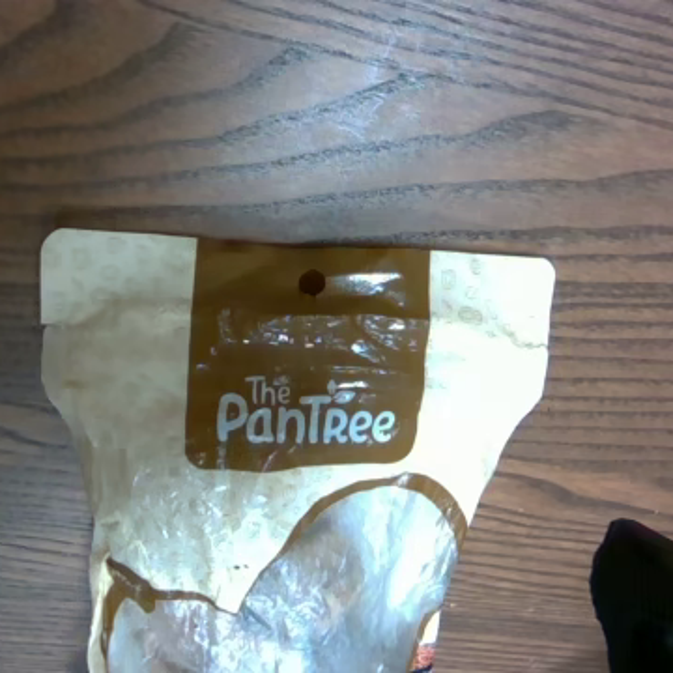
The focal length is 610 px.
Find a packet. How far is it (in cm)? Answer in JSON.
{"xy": [294, 386], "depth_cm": 17.3}
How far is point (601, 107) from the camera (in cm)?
18.4
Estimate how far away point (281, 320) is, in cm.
17.2
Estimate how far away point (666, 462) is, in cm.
23.3
